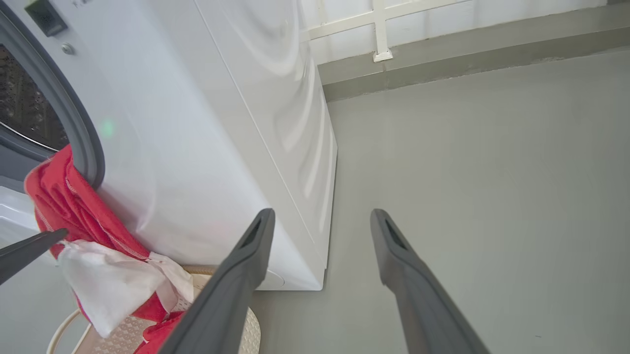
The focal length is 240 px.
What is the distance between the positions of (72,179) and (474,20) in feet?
4.12

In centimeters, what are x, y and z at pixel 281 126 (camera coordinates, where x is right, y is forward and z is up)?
(-4.3, 31.5, 6.6)

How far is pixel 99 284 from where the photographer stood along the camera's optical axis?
0.29m

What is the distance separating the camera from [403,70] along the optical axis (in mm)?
847

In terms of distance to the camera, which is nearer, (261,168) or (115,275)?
(261,168)

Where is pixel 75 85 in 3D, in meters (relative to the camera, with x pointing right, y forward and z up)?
(-0.210, 0.203, 0.080)

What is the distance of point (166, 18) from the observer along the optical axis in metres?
0.15

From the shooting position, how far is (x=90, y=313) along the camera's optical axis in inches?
11.65

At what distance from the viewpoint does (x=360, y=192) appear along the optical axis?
58.0 centimetres

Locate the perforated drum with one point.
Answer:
(19, 113)

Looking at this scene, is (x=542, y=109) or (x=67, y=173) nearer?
(x=67, y=173)

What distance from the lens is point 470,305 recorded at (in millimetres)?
350

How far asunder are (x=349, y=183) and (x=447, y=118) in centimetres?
35.8

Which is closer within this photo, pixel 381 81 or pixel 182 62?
pixel 182 62

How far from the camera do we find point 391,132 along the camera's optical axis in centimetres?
71.8

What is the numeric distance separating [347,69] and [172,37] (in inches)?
34.58

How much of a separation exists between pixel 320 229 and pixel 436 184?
0.28m

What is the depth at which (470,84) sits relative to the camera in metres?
0.79
